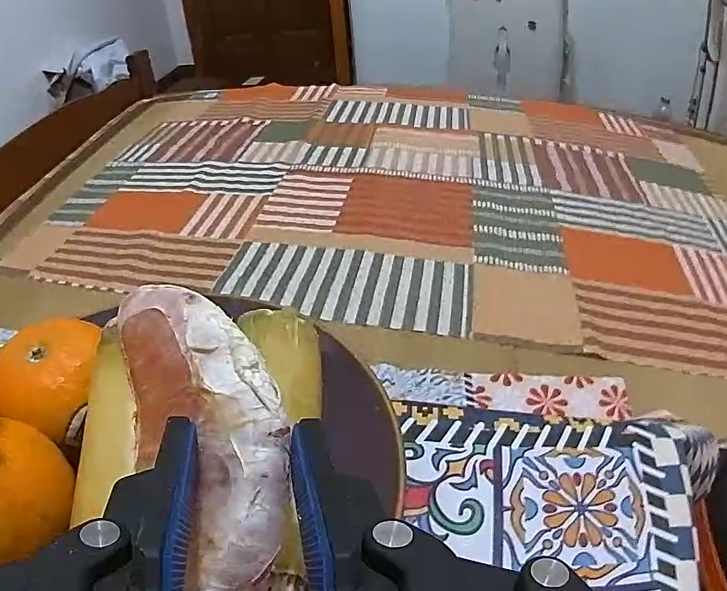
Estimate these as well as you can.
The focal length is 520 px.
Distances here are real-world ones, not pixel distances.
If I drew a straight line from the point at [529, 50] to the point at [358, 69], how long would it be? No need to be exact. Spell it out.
Seventy-six centimetres
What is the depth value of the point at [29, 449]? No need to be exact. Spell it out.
Twelve centimetres
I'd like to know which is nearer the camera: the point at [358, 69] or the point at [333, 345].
The point at [333, 345]
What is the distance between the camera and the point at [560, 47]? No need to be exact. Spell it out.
One hundred thirty-nine centimetres
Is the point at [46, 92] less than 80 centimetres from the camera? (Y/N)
N
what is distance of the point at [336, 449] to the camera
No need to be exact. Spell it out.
Eighteen centimetres
